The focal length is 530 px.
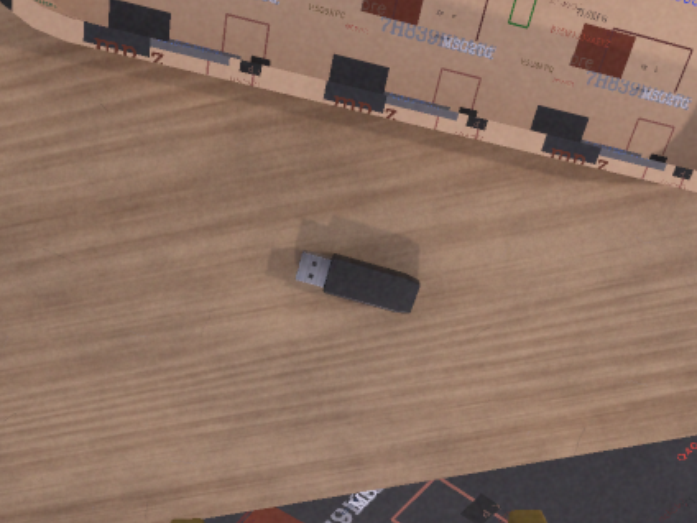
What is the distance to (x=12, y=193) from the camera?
0.685 ft

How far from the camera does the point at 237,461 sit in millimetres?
245

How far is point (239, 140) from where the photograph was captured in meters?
0.20

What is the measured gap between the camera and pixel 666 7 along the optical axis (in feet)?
0.62

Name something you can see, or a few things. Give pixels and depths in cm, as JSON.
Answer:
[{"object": "plug", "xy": [359, 282], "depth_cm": 21.0}]

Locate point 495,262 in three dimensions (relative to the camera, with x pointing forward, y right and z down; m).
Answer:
(0.217, 0.061, 0.001)

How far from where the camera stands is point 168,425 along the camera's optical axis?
0.784ft

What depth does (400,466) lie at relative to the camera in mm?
246

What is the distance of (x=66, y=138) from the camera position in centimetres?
20.3

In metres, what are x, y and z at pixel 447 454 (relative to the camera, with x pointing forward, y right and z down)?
(0.244, 0.048, 0.093)

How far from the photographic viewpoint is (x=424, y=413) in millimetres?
238

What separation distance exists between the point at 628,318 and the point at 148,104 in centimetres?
21.1
